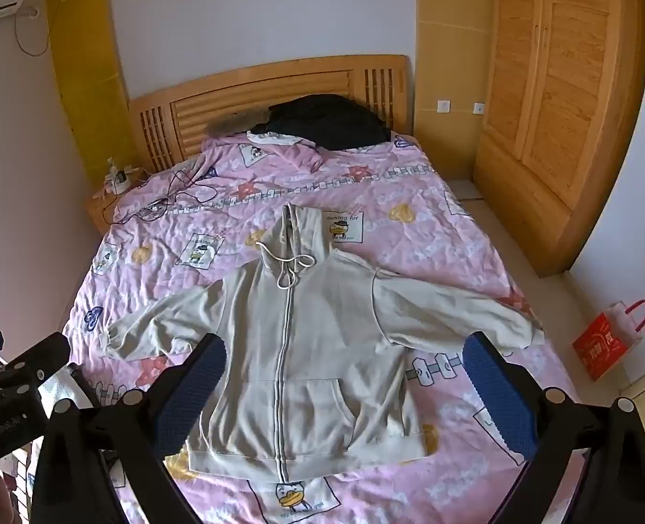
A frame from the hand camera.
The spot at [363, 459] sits 0.54 metres from the camera.
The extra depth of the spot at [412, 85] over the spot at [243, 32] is 0.30 metres.
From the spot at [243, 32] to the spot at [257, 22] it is 0.10 metres.
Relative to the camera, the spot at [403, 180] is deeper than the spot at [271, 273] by 0.36 metres.
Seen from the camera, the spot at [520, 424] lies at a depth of 0.06 metres.
